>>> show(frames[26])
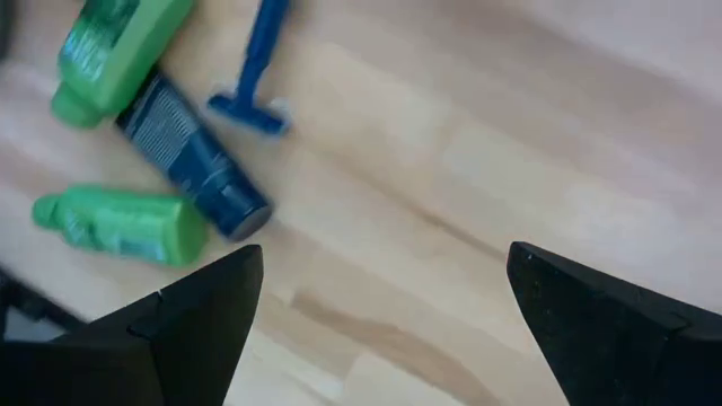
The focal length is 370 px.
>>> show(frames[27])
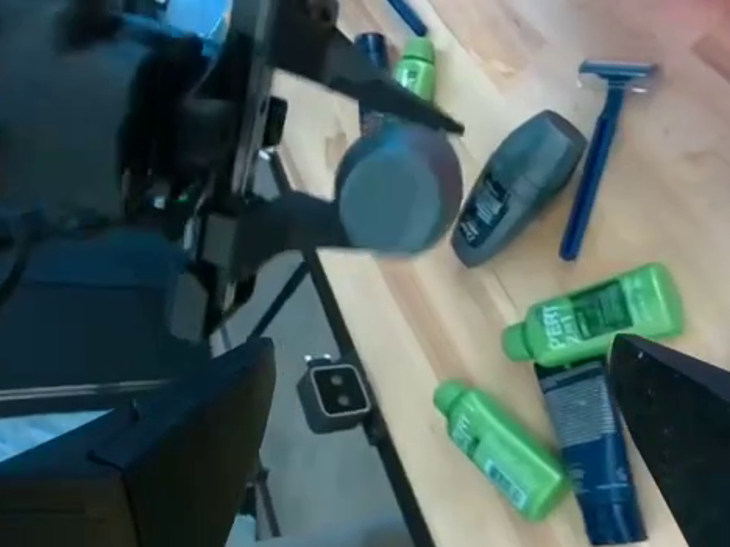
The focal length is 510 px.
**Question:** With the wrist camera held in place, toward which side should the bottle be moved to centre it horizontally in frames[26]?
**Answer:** right

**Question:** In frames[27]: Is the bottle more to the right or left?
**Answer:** right

